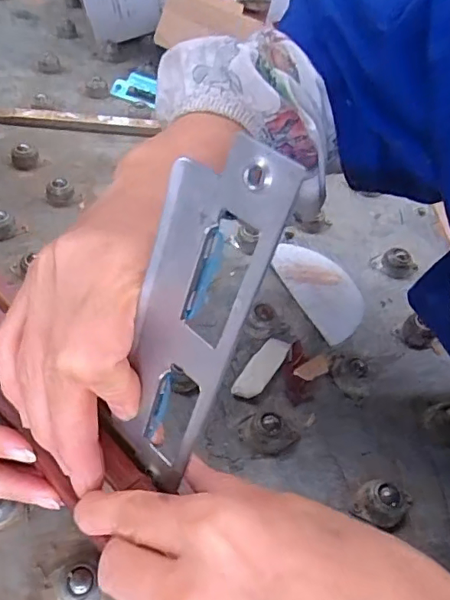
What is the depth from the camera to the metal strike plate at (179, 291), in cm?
16.8
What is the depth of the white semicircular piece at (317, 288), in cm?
45.7
